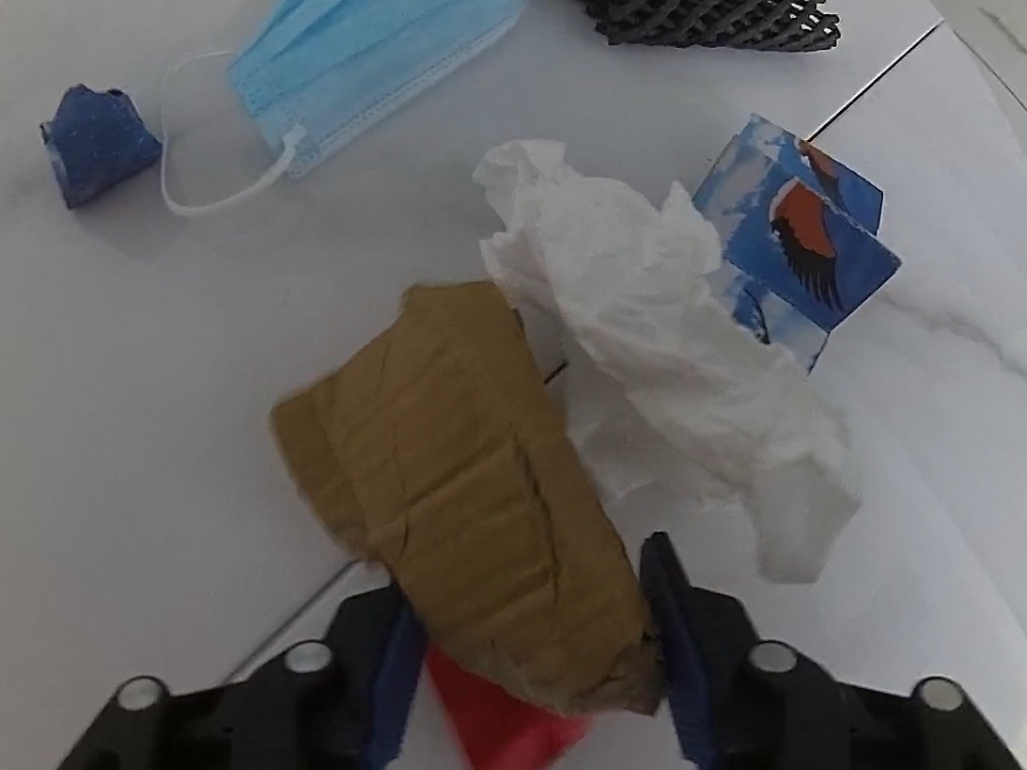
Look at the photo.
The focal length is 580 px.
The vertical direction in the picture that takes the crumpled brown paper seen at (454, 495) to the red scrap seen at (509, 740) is down.
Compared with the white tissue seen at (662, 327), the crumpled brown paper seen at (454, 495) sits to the left in the photo.
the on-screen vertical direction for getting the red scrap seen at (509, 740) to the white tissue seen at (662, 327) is up
